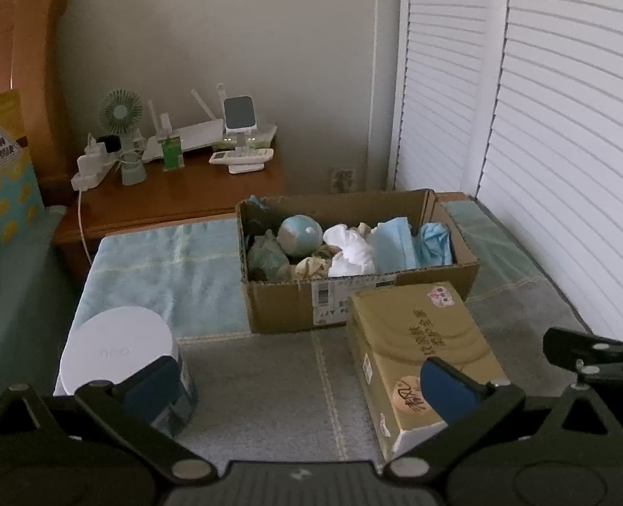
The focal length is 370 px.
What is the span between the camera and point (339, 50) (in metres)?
0.871

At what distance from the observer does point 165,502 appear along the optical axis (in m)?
0.046

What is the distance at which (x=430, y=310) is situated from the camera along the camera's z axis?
28.6 centimetres

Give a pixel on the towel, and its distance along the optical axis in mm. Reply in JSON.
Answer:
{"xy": [395, 246], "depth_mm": 364}

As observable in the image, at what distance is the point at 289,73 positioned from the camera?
0.890 m

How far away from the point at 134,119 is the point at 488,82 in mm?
670

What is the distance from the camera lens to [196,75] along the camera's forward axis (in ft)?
2.756

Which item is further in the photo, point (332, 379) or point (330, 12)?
point (330, 12)

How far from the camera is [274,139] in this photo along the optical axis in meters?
0.898

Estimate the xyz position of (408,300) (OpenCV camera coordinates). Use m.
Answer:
(0.079, 0.038, 0.295)

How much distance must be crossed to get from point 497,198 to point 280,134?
0.642 metres

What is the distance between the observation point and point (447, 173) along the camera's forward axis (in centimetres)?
73.3

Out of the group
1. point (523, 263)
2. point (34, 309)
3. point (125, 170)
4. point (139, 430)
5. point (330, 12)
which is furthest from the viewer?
point (330, 12)

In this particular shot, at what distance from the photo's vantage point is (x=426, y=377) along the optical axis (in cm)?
12.7

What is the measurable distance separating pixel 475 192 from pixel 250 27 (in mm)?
665

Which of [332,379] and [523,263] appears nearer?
[332,379]

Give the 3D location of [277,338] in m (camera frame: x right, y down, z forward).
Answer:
(-0.031, 0.080, 0.341)

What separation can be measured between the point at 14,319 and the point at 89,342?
0.389 metres
